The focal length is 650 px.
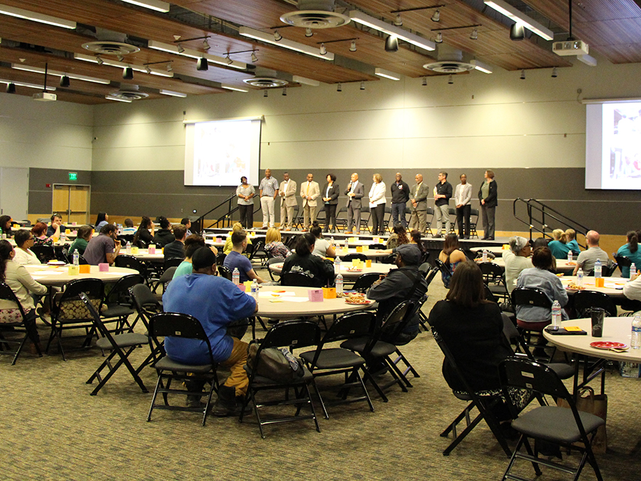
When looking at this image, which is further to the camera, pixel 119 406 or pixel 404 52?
pixel 404 52

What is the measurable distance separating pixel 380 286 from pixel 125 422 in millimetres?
2233

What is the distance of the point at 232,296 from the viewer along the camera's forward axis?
450 cm

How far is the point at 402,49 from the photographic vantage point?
599 inches

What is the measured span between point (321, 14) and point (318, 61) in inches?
242

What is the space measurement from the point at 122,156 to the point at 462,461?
927 inches

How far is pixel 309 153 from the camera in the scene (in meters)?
20.9

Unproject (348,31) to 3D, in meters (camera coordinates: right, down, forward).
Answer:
(0.58, -4.31, 13.50)

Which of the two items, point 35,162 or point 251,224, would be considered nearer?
point 251,224

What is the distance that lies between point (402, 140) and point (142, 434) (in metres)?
15.7

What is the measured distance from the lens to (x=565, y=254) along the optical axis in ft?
31.0

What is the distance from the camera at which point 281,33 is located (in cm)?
1366

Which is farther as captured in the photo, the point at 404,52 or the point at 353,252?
the point at 404,52

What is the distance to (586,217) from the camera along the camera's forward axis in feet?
54.3

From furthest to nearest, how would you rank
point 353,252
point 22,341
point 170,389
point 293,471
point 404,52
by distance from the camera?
point 404,52, point 353,252, point 22,341, point 170,389, point 293,471

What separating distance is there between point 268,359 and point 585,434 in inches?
80.4

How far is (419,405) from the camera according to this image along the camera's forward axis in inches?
201

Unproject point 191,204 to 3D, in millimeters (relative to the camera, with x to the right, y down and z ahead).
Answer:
(-4524, -1269, 23242)

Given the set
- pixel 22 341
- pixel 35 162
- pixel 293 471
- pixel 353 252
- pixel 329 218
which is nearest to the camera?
pixel 293 471

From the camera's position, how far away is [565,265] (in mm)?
8520

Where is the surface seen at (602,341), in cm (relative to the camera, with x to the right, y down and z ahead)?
(172, 62, 392)

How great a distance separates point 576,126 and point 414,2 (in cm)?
722

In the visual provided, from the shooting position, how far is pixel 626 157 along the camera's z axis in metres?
16.0
